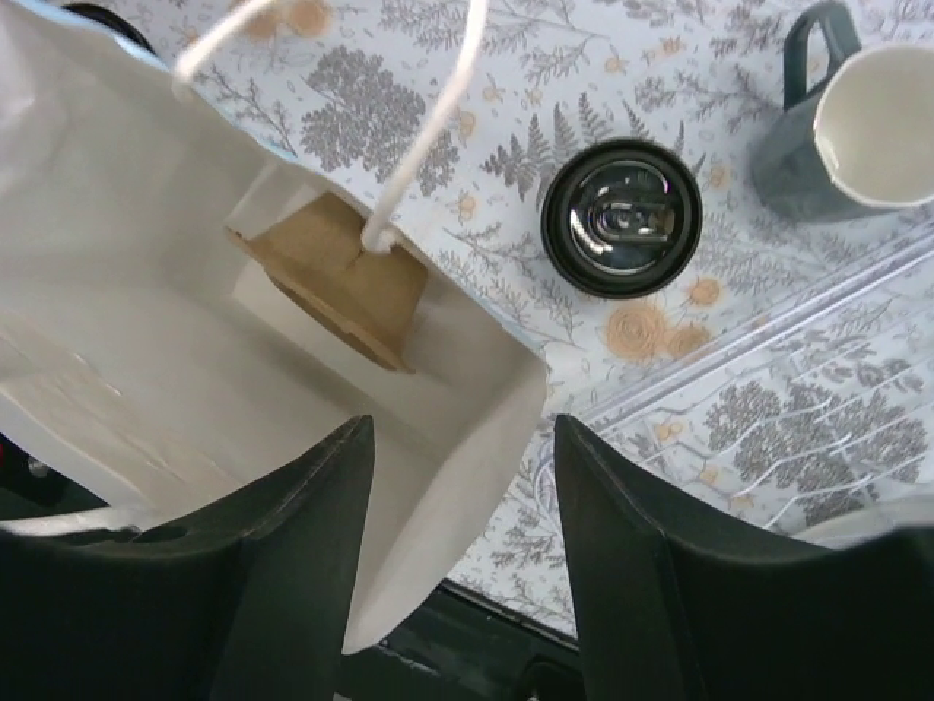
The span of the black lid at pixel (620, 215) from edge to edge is 8.7 cm.
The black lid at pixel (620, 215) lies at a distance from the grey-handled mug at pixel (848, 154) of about 13.0 cm.
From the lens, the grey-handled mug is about 31.1 cm away.
